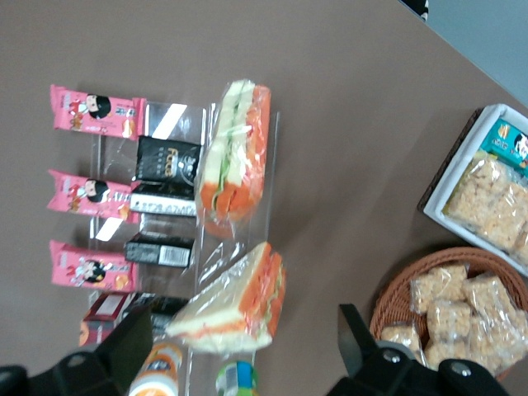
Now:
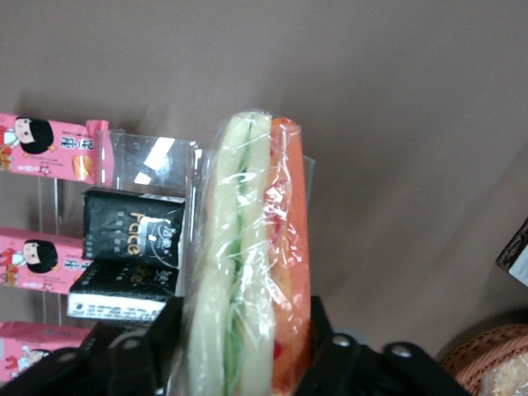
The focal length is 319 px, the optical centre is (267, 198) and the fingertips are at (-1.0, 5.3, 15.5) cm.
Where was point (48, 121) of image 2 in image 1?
[107, 97]
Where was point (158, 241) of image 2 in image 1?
[184, 167]
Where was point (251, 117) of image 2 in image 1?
[243, 82]
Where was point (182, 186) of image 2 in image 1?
[198, 137]
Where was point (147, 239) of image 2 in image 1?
[177, 166]
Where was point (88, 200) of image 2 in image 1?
[141, 140]
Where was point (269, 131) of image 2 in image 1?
[252, 90]
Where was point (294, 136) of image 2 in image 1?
[266, 93]
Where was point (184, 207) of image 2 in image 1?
[200, 147]
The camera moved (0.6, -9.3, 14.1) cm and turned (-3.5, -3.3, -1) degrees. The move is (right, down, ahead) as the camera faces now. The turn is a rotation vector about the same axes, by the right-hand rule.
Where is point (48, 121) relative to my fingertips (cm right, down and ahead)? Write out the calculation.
Same point in image 1: (107, 97)
Lens distortion: small
With the camera's turn undone = (107, 97) rotated by (3.5, 3.3, 1) degrees = (128, 76)
Parallax in x = 128 - 48 = 80 px
Pixels from centre = 128 - 267 = -139 px
Depth = (focal length * move right - pixels from centre * move ahead) / parallax = (319 * 0.6 - (-139) * 14.1) / 80 = (191.4 - (-1959.9)) / 80 = 2151.3 / 80 = 26.9 cm
Right of the camera ≈ -18.8 cm
Down from the camera ≈ -6.6 cm
Offset = (right, down, depth) - fingertips = (-18.8, -6.6, 26.9) - (-1.0, 5.3, 15.5) = (-17.8, -11.9, 11.4) cm
Would the fingertips close on that exact spot? no
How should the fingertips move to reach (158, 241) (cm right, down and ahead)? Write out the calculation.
Same point in image 1: (184, 167)
Lens distortion: small
With the camera's turn undone = (184, 167) rotated by (3.5, 3.3, 1) degrees = (203, 146)
Parallax in y = 146 - 241 = -95 px
Pixels from centre = 146 - 198 = -52 px
Depth = (focal length * move down - pixels from centre * move ahead) / parallax = (319 * (-9.3) - (-52) * 14.1) / (-95) = (-2966.7 - (-733.2)) / (-95) = -2233.5 / (-95) = 23.5 cm
Right of the camera = (x - centre x) * depth / focal length = (158 - 267) * 23.5 / 319 = -8.0 cm
Down from the camera = (y - centre y) * depth / focal length = (241 - 198) * 23.5 / 319 = 3.2 cm
Offset = (right, down, depth) - fingertips = (-8.0, 3.2, 23.5) - (-1.0, 5.3, 15.5) = (-7.0, -2.1, 8.0) cm
Would the fingertips close on that exact spot? no
